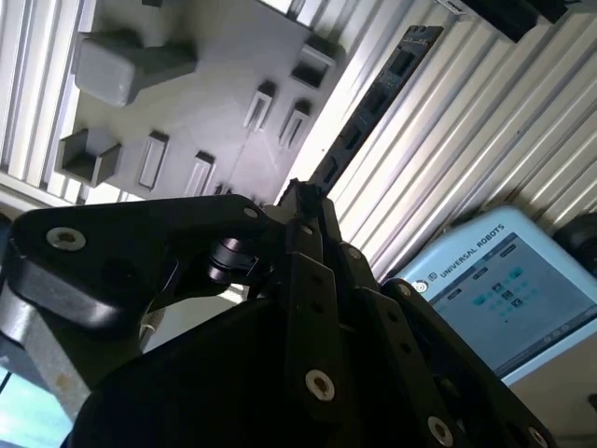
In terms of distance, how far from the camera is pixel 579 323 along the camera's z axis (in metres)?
0.414

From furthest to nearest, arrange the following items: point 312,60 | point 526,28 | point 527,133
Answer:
1. point 527,133
2. point 312,60
3. point 526,28

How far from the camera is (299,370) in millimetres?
63

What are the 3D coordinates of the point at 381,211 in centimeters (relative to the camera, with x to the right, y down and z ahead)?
(8.9, -1.3, 39.2)

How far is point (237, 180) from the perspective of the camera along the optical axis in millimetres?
374

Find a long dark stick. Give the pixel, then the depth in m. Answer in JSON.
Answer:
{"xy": [373, 106], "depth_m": 0.140}

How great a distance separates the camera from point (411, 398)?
0.067 metres

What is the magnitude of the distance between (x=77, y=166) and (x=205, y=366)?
347 millimetres

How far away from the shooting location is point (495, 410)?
79mm

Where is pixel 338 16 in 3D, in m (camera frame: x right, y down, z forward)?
(0.034, -0.175, 0.309)

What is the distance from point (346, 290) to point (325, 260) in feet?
0.072

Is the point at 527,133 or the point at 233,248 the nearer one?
the point at 233,248

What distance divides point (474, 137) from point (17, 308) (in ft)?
1.225

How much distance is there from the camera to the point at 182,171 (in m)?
0.370

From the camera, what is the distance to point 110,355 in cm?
6.5

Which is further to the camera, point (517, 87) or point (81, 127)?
point (81, 127)

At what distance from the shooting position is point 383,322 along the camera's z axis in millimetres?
86

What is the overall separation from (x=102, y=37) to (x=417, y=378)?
34.2 cm
